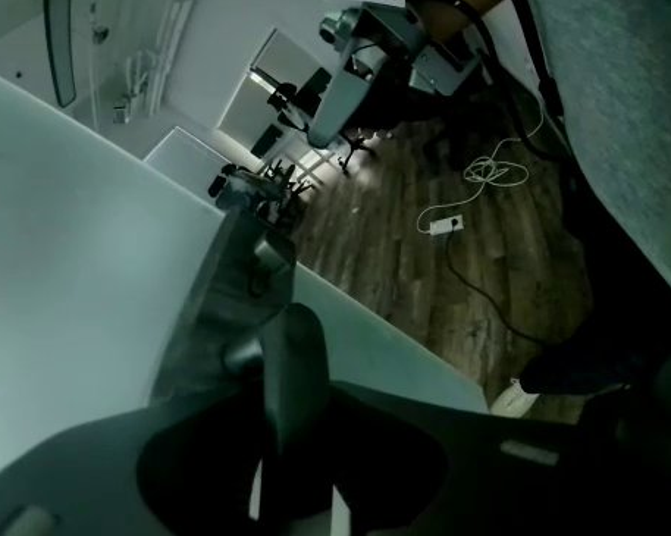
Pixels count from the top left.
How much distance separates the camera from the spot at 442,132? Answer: roughly 1667 millimetres
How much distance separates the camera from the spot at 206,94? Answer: roughly 2528 millimetres
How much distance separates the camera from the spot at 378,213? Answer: roughly 1771 millimetres
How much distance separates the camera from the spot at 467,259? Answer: roughly 1098 millimetres
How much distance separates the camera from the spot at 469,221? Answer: roughly 1188 millimetres
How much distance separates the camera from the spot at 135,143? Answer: roughly 2178 millimetres
